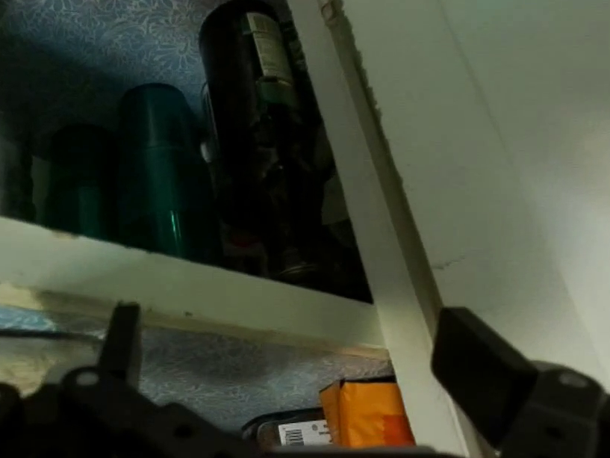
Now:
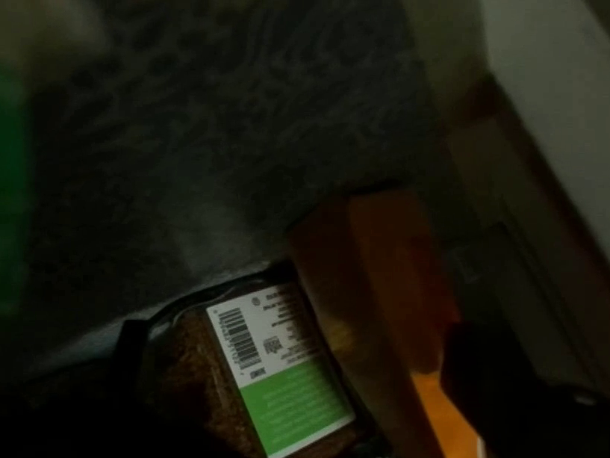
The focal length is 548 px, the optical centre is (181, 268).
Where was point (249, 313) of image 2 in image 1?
[307, 433]
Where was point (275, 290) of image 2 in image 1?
[330, 423]
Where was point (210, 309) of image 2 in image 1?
[281, 426]
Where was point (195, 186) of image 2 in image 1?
[227, 380]
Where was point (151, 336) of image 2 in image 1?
[246, 434]
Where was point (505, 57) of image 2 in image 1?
[393, 343]
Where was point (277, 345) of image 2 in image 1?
out of view
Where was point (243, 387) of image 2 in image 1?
out of view
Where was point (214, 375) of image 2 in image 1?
out of view
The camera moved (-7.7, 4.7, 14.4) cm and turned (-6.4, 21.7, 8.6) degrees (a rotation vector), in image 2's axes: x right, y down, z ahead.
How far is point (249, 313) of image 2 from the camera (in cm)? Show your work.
In image 1: (307, 433)
Lens distortion: small
Without the rotation = (307, 433) rotated by (6.4, -21.7, -8.6) degrees = (114, 361)
Disparity in x = 114 - 249 = -135 px
Pixels from centre = 114 - 181 = -67 px
Depth = (focal length · move right - pixels from centre · move ahead) / disparity = (548 · (-7.7) - (-67) · 14.4) / (-135) = (-4219.6 - (-964.8)) / (-135) = -3254.8 / (-135) = 24.1 cm
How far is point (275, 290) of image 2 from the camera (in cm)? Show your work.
In image 1: (330, 423)
Lens distortion: small
Without the rotation = (330, 423) rotated by (6.4, -21.7, -8.6) degrees = (134, 347)
Disparity in x = 134 - 275 = -141 px
Pixels from centre = 134 - 181 = -47 px
Depth = (focal length · move right - pixels from centre · move ahead) / disparity = (548 · (-7.7) - (-47) · 14.4) / (-141) = (-4219.6 - (-676.8)) / (-141) = -3542.8 / (-141) = 25.1 cm
